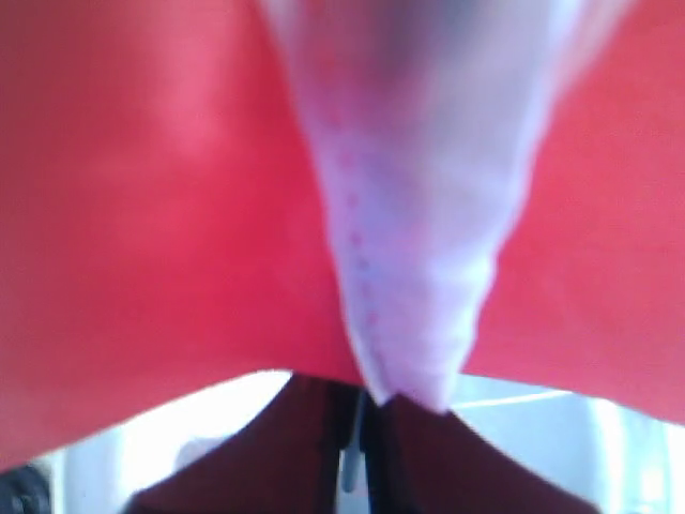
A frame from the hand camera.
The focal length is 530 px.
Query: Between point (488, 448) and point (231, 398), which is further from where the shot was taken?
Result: Point (231, 398) lies farther out.
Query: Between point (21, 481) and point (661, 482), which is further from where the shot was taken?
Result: Point (661, 482) lies farther out.
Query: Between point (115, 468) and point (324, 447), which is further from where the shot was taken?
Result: Point (115, 468) lies farther out.
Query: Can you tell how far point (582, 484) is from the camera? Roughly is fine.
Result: Approximately 242 mm.
